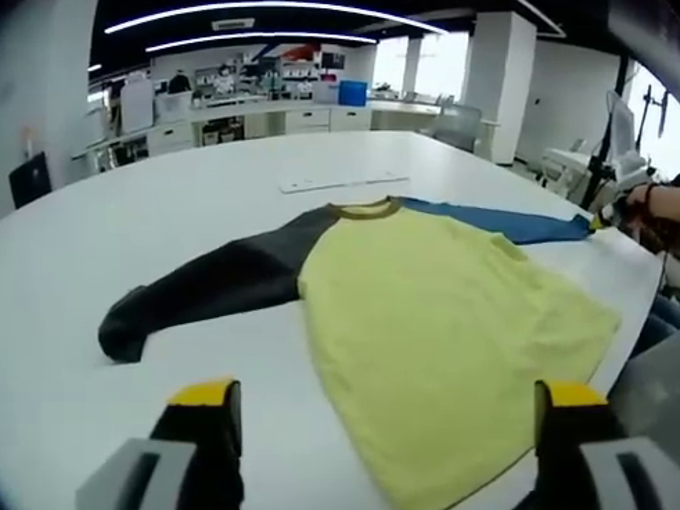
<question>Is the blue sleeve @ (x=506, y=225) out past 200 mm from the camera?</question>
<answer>Yep.</answer>
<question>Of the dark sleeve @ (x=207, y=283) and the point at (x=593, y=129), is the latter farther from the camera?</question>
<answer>Yep.</answer>
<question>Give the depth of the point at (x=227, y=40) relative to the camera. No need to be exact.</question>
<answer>5075 mm.</answer>
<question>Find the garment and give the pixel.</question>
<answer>(x=443, y=324)</answer>
